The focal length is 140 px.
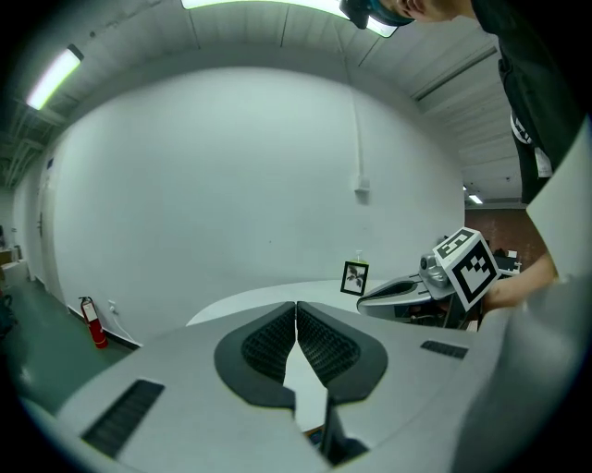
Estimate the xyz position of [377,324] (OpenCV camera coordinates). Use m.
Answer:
(0.044, 0.048, 0.059)

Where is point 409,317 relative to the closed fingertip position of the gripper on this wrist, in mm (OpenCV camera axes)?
(146, 61, 29)

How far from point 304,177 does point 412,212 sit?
2.985 feet

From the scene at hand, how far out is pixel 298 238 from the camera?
752 mm

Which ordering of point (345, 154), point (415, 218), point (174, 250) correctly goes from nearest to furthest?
point (174, 250) → point (345, 154) → point (415, 218)

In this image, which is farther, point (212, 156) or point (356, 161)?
point (356, 161)

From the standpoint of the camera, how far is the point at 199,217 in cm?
63.7

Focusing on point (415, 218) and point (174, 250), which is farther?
point (415, 218)

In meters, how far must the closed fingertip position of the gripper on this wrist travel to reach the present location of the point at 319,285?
0.68

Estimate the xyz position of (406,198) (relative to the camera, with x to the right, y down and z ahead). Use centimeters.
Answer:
(86.9, -26.8, 89.8)

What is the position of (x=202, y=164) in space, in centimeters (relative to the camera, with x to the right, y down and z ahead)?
(-48.6, -35.9, 62.0)

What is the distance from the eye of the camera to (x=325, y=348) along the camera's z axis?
0.07m

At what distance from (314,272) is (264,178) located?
585mm

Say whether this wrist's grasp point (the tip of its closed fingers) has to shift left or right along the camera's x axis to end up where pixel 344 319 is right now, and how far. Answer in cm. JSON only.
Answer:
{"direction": "right", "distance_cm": 2.2}

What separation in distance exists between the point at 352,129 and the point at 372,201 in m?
0.51

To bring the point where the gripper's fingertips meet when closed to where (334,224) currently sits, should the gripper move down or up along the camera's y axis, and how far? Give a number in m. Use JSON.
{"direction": "up", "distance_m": 0.098}

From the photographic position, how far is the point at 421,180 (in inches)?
36.78

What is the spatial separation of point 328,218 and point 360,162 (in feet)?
1.45

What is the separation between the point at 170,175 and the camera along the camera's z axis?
1.916ft

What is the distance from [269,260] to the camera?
72.7 cm

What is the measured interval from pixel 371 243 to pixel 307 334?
909mm

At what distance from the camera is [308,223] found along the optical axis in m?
0.76

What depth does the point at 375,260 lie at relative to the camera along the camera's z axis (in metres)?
0.86

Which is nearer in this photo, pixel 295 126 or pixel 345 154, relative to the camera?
pixel 295 126

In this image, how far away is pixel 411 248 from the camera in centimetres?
93.4

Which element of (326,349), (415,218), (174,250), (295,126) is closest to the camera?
(326,349)

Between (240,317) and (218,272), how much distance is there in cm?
71.9
